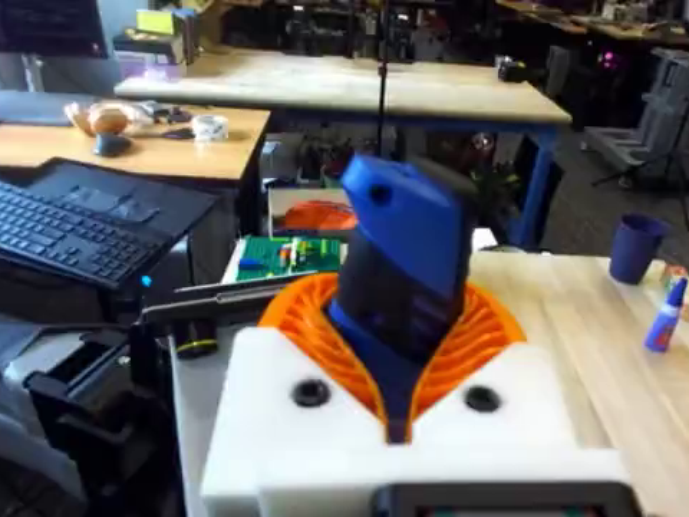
[request] Who's farther from the camera here, the spot at [582, 28] or the spot at [556, 243]?
[reply] the spot at [582, 28]
[request] What distance is the spot at [58, 422] from the camera at? Give it in meters.
[reply] about 0.36 m
[request] The spot at [306, 92] or the spot at [521, 177]: which one is farther away from the camera?
[reply] the spot at [521, 177]
